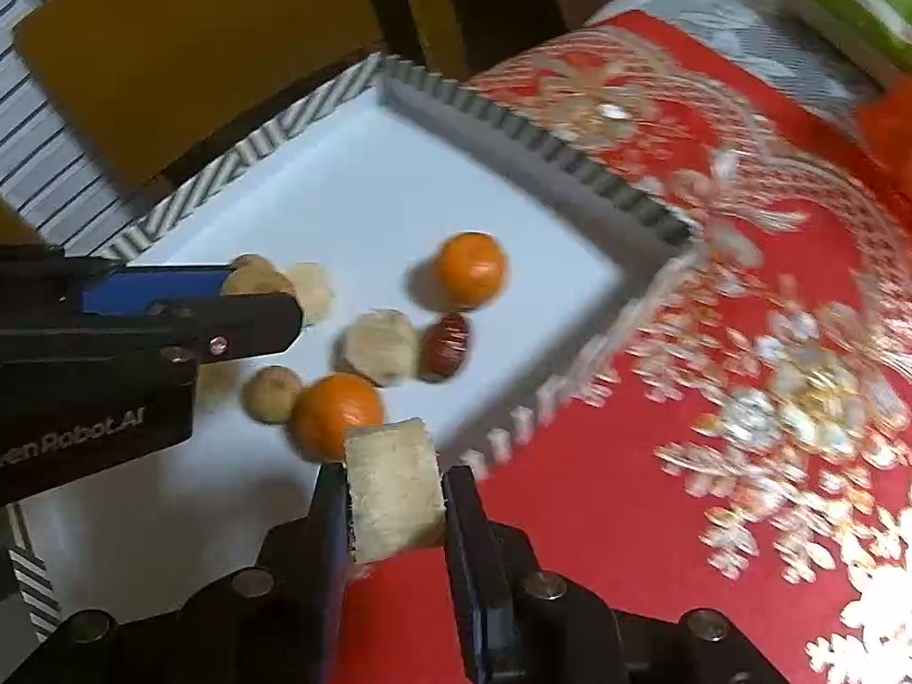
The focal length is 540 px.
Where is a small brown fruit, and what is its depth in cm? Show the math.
Position in the image: (272, 396)
Opposite edges: (255, 421), (285, 366)
Span in the image = sqrt((285 - 255)^2 + (421 - 366)^2) = 63 px
Physical span: about 2.8 cm
Distance = focal length * physical span / span in the image = 540 * 2.8 / 63 = 24.0 cm
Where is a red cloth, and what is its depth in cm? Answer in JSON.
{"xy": [795, 438], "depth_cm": 17.2}
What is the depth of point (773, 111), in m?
0.251
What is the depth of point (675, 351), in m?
0.206
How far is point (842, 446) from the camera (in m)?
0.163
